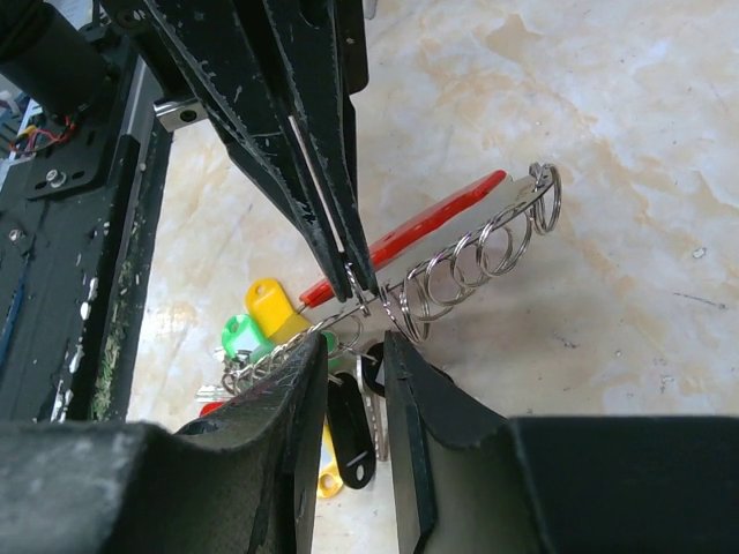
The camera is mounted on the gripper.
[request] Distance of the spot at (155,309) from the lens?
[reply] 27.1 centimeters
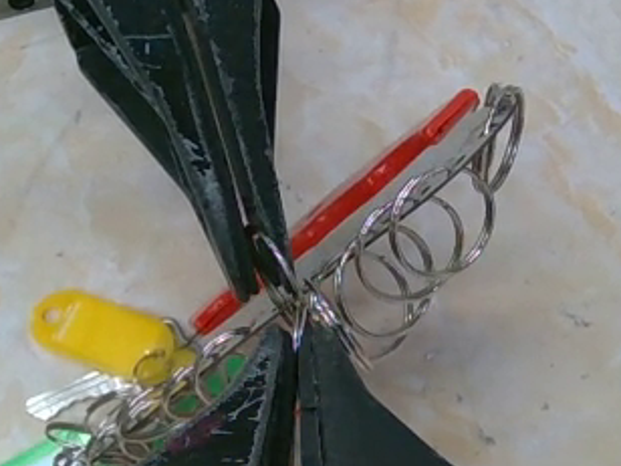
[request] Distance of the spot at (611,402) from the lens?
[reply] 25.3 centimeters
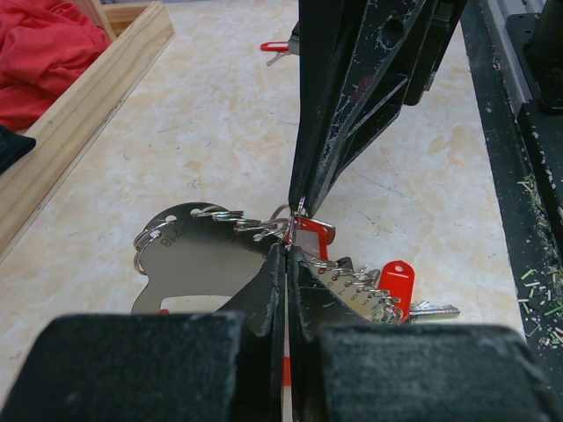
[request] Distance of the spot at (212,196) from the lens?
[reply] 31.5 centimeters
